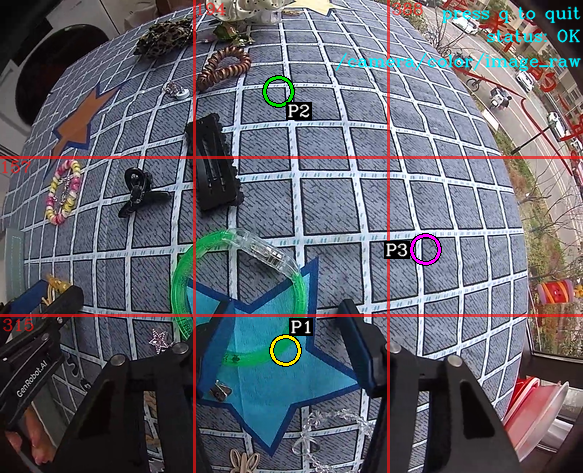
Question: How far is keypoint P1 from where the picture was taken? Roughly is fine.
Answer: 12 cm, roughly.

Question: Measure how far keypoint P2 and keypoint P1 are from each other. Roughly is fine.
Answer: Looks like 19 cm.

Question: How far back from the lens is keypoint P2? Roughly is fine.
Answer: Maybe 15 cm.

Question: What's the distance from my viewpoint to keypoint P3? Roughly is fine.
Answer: 13 cm, roughly.

